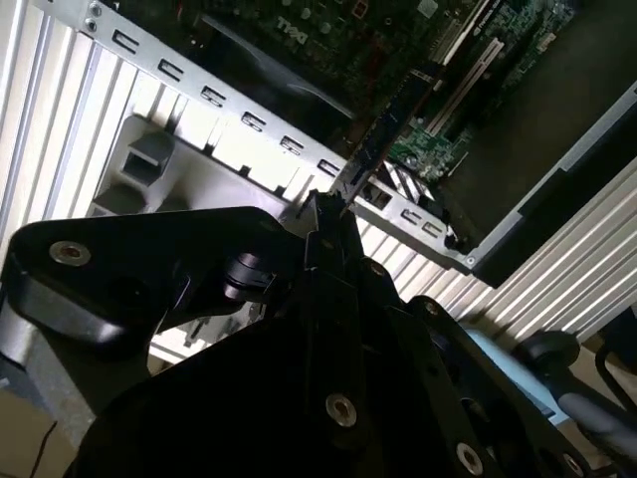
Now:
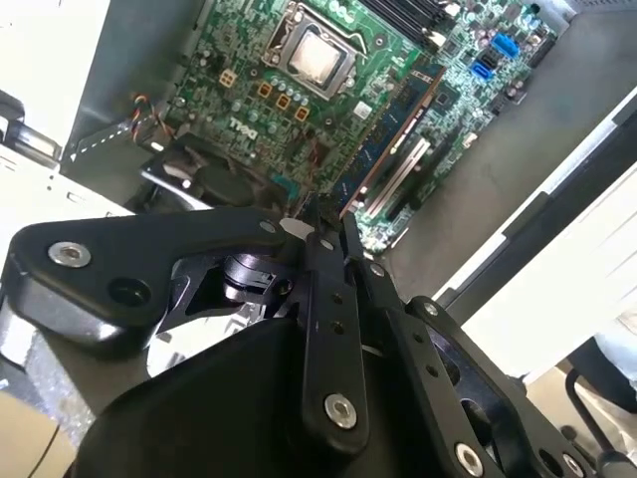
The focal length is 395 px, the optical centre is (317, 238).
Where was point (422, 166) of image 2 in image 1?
[491, 74]
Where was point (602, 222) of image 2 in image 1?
out of view
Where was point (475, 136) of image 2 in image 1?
[553, 37]
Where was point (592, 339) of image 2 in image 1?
[629, 309]
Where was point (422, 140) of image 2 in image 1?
[495, 40]
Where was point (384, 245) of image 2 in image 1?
[441, 172]
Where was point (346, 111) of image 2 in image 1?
[409, 8]
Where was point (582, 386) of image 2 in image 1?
[613, 364]
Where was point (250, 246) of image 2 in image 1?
on the gripper
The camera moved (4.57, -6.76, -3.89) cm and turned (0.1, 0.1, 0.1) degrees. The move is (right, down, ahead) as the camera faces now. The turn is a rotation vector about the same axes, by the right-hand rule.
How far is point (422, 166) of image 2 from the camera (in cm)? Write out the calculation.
Match in image 1: (491, 74)
Lens distortion: small
With the camera's turn undone = (491, 74) rotated by (-0.1, -0.1, -0.1) degrees = (490, 75)
Shift in y = 75 - 166 = -91 px
Pixels from centre = 75 - 238 = -163 px
Depth = (focal length * move down - pixels from centre * move ahead) / shift = (395 * (-6.76) - (-163) * (-3.89)) / (-91) = (-2670.2 - 634.07) / (-91) = -3304.27 / (-91) = 36.3 cm
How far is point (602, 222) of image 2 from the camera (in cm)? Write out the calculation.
Match in image 1: out of view, so can't triangulate
Estimated depth: about 40.4 cm
